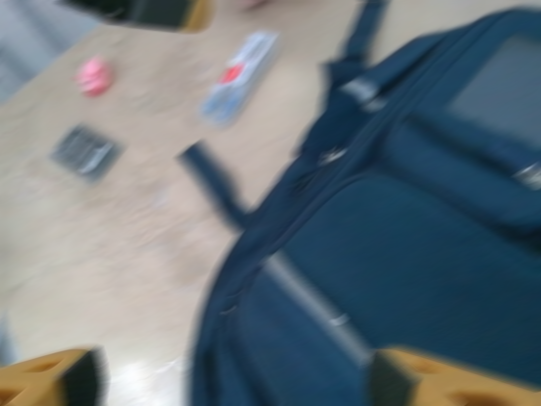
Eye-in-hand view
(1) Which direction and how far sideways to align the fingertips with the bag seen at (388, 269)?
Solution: 93 millimetres right
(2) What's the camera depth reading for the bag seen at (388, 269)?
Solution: ~229 millimetres
